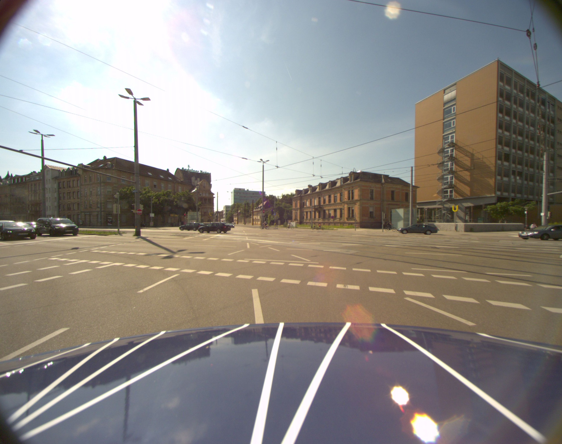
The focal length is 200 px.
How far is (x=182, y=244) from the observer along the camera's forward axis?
14128mm

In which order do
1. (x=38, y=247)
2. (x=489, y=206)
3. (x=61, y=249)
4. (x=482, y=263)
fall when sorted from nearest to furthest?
(x=482, y=263), (x=61, y=249), (x=38, y=247), (x=489, y=206)

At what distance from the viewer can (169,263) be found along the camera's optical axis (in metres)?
8.03

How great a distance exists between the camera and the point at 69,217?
58.4 meters

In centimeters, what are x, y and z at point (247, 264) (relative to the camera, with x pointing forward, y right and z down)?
(766, -135, 155)

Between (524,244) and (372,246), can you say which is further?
(524,244)

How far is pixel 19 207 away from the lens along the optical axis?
233 ft

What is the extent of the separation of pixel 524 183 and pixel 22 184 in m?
155

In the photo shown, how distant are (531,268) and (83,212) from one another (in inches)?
3190

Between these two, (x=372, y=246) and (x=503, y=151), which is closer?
(x=372, y=246)

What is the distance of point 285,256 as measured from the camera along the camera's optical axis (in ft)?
31.2

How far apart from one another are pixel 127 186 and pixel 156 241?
53037 millimetres

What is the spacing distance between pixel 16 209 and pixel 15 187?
8118mm

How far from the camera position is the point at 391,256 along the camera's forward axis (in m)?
9.32

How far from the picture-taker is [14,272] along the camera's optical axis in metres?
6.86

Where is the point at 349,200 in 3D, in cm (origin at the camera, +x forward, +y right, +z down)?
(4822, 1654, -572)

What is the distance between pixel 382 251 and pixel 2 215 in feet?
397

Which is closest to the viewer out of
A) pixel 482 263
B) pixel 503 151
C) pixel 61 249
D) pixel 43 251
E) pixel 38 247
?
pixel 482 263

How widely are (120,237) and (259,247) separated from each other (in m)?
15.8

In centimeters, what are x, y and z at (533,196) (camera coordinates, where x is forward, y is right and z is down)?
(5310, 6764, -738)

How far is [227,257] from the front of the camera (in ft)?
30.2

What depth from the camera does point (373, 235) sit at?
22.4m
